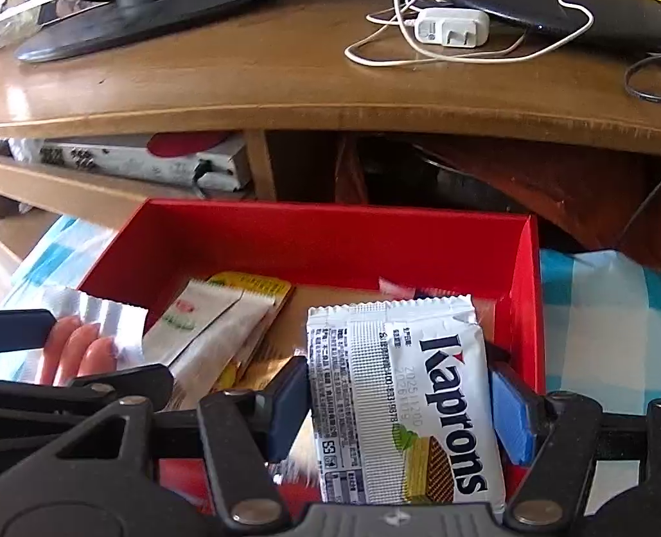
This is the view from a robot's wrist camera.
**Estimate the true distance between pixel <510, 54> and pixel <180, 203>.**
10.6 inches

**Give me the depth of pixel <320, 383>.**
5.4 inches

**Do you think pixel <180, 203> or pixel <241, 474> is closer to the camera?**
Pixel <241, 474>

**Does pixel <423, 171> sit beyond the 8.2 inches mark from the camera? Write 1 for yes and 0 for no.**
1

